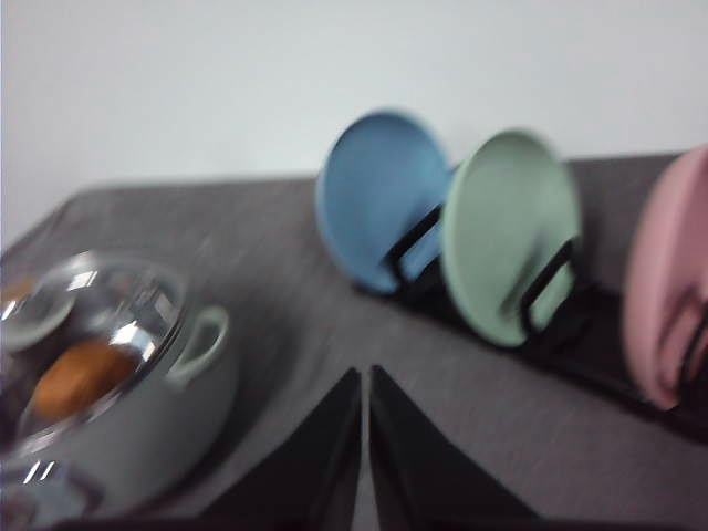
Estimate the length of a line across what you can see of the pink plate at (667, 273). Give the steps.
Real size ≈ 17.5 cm
Edges: (657, 405), (677, 160)
Size in pixels = √((677 - 657)² + (405 - 160)²) = 246 px
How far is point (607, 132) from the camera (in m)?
0.690
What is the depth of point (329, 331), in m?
0.569
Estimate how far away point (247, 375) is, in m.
0.546
